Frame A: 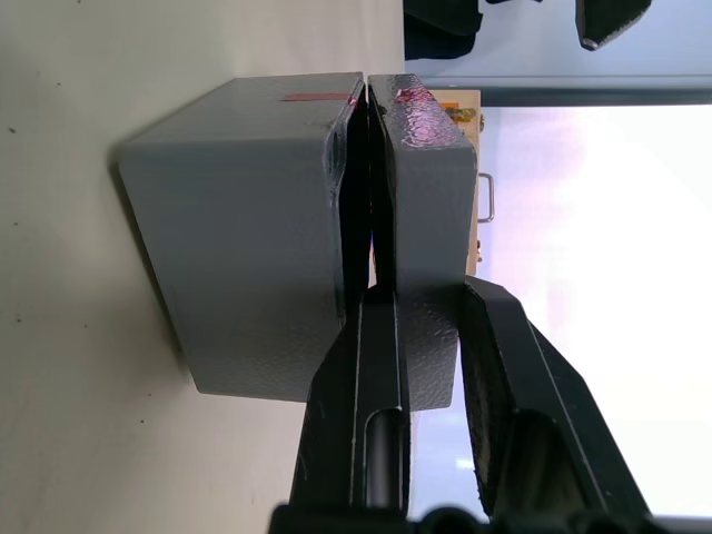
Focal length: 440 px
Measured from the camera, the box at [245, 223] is 8.5 cm away.
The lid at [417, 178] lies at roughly 7.9 cm from the camera.
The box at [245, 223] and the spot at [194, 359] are 4.2 cm apart.
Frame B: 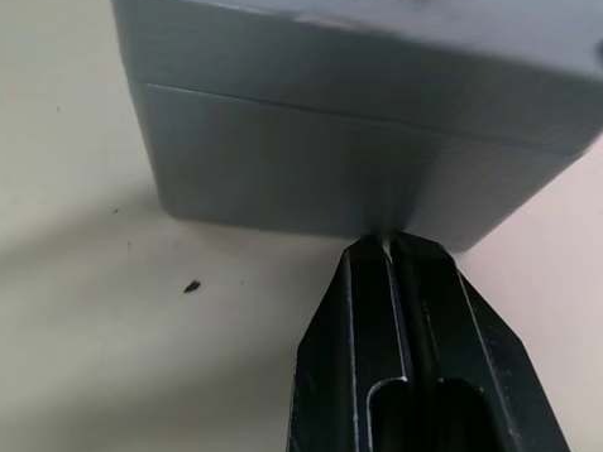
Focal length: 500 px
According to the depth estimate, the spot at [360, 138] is 6.8 cm from the camera.
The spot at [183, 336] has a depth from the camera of 9.2 cm.
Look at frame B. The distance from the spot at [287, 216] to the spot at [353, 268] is 1.8 cm.
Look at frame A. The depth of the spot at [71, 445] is 7.9 cm.
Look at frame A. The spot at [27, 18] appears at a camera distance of 6.6 cm.
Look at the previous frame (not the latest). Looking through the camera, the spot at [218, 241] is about 8.8 cm away.
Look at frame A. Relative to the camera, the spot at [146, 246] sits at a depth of 9.1 cm.
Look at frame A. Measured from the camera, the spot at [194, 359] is 10.6 cm away.
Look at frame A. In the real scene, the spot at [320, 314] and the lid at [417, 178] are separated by 3.6 cm, point to point.
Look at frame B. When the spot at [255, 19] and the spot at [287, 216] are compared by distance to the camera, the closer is the spot at [255, 19].
